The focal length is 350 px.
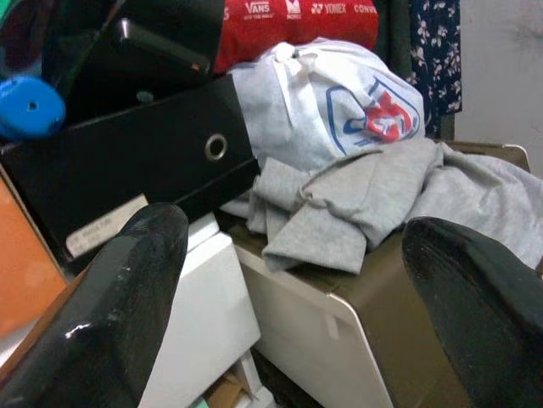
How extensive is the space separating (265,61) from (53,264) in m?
0.346

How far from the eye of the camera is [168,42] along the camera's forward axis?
256 mm

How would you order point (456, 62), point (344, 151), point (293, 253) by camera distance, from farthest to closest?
point (456, 62) > point (344, 151) > point (293, 253)

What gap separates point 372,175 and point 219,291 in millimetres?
200

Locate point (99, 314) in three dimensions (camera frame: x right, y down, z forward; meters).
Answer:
(-0.028, 0.018, 0.056)

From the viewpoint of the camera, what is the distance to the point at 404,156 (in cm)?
37.7

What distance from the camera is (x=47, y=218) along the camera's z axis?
0.789 feet

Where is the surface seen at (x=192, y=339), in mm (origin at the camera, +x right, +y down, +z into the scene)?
(-82, 138, 349)

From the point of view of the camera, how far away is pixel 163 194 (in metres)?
0.301

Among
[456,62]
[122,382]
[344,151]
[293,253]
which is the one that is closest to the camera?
[122,382]

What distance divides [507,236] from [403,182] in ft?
0.345

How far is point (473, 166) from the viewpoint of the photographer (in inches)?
14.84

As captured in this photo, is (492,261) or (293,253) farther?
(293,253)

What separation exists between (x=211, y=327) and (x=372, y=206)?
21.0 cm

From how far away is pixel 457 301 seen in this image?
7.5 cm

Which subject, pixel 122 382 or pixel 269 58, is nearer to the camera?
pixel 122 382

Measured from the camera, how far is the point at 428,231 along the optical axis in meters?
0.090

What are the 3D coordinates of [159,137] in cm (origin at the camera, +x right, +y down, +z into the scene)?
(-9.4, -5.5, 28.5)

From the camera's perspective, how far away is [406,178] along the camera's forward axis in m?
0.349

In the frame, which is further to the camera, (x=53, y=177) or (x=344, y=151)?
(x=344, y=151)

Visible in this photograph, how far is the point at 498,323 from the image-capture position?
0.206 ft

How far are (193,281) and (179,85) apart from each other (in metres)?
0.182

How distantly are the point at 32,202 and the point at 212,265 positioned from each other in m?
0.169
